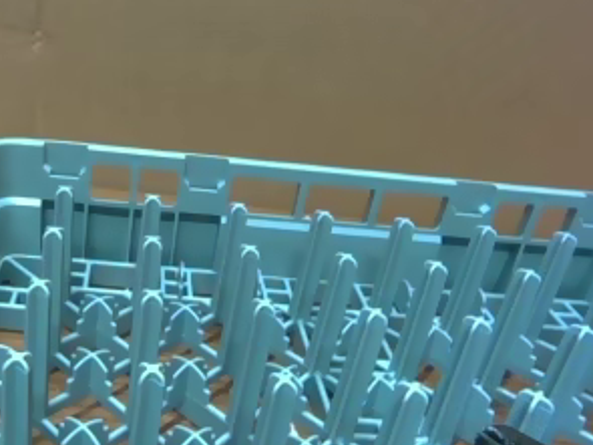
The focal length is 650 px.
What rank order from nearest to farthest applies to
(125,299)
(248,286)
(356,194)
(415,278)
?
(248,286)
(125,299)
(415,278)
(356,194)

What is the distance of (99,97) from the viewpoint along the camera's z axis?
57.2cm

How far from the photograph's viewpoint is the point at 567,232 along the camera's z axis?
0.51 m

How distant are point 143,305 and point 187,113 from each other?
33.1 cm

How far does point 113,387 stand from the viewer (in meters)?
0.36

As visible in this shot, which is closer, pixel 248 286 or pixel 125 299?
pixel 248 286

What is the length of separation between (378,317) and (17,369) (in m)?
0.17

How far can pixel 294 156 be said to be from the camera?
0.62 meters

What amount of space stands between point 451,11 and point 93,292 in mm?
380

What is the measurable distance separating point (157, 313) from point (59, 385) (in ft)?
0.36

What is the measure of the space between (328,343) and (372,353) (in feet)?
0.22

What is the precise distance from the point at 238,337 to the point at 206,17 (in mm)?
306

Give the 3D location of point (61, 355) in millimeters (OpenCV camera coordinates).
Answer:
(-138, 78, 366)

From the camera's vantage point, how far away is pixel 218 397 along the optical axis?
381 mm

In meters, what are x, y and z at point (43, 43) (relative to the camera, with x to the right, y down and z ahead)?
(-0.222, -0.159, 0.544)

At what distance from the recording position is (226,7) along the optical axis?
0.55m

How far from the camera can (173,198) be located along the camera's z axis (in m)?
0.45

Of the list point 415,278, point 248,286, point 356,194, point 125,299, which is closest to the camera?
point 248,286

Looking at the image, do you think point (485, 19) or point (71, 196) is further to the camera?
point (485, 19)

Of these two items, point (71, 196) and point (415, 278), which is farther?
point (415, 278)

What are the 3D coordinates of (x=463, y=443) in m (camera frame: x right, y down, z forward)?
(0.091, 0.125, 0.398)

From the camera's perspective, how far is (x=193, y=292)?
0.46m

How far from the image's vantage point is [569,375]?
15.15 inches
